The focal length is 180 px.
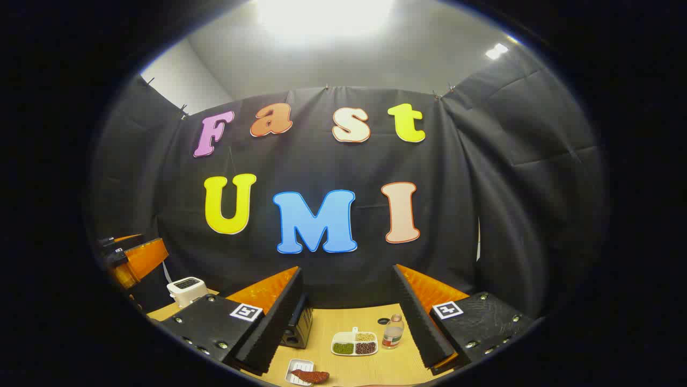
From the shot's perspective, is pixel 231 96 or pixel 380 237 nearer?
pixel 380 237

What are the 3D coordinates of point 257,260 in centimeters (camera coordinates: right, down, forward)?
(-38.4, 32.0, 64.3)

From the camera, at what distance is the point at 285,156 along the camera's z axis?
0.723 meters

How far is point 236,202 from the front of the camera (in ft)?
2.191

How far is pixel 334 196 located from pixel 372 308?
0.611 meters

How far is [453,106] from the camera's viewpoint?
742 millimetres

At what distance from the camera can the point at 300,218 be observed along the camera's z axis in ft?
2.253

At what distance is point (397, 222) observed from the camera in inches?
27.91

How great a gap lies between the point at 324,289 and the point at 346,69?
7.521 feet

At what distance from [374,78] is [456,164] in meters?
1.535

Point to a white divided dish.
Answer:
[354, 342]

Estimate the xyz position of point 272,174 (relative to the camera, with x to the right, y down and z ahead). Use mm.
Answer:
(-318, -113, 705)

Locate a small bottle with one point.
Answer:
(393, 331)

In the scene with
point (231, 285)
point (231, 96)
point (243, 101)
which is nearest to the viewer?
point (231, 285)

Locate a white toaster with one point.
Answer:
(186, 290)

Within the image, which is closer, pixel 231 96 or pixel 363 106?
pixel 363 106

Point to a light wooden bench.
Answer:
(349, 371)

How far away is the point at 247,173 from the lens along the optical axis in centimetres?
69.4

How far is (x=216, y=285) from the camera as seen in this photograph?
593 mm

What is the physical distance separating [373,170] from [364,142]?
0.535 ft

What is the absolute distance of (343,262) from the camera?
0.672m
